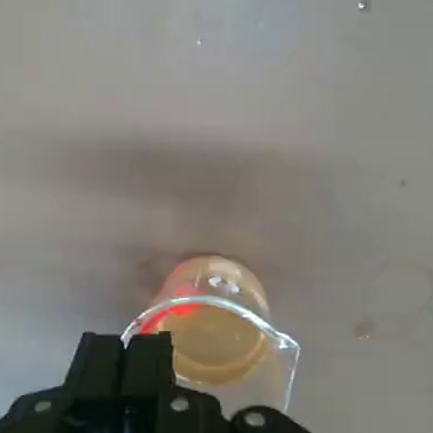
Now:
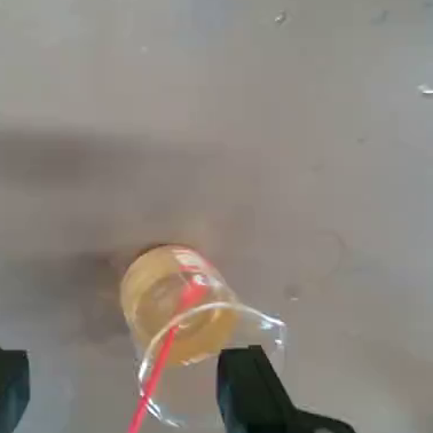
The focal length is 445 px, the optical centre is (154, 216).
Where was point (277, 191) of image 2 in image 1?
[349, 209]
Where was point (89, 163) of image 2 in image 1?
[136, 161]
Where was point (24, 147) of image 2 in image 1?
[72, 140]
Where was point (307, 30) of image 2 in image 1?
[398, 21]
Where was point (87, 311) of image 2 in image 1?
[125, 314]
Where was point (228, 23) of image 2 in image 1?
[298, 14]
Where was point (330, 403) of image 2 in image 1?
out of view
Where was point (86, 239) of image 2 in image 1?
[128, 240]
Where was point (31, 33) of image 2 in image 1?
[84, 26]
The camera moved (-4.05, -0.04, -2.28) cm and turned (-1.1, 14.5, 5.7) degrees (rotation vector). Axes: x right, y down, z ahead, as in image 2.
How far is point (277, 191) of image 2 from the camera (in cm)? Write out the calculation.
Same point in image 1: (349, 209)
Lens distortion: small
With the camera's turn undone = (349, 209) rotated by (1.1, -14.5, -5.7) degrees = (224, 189)
Parallax in x = 224 - 277 = -53 px
Pixels from centre = 224 - 154 = 70 px
Depth = (focal length * move right - pixels from centre * move ahead) / parallax = (445 * (-4.05) - 70 * (-2.28)) / (-53) = (-1802.25 - (-159.6)) / (-53) = -1642.65 / (-53) = 31.0 cm
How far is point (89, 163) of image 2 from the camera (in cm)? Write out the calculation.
Same point in image 1: (136, 161)
Lens distortion: small
With the camera's turn undone = (136, 161) rotated by (1.1, -14.5, -5.7) degrees = (13, 158)
Parallax in x = 13 - 89 = -76 px
Pixels from centre = 13 - 154 = -141 px
Depth = (focal length * move right - pixels from centre * move ahead) / parallax = (445 * (-4.05) - (-141) * (-2.28)) / (-76) = (-1802.25 - 321.48) / (-76) = -2123.73 / (-76) = 27.9 cm
